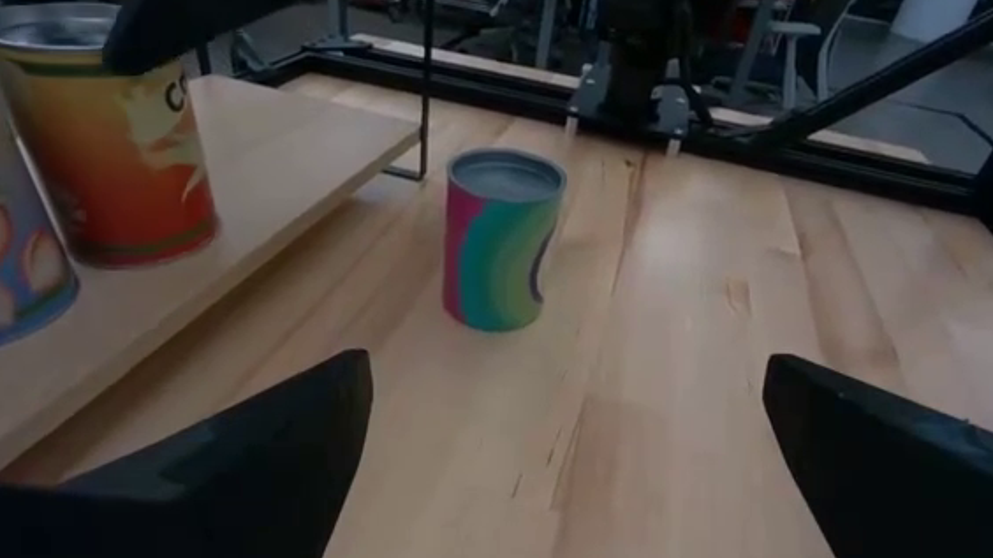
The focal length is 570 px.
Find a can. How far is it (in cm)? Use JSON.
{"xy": [104, 122], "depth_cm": 21.8}
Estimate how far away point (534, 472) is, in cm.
24.8
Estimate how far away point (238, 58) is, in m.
0.586
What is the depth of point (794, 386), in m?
0.098
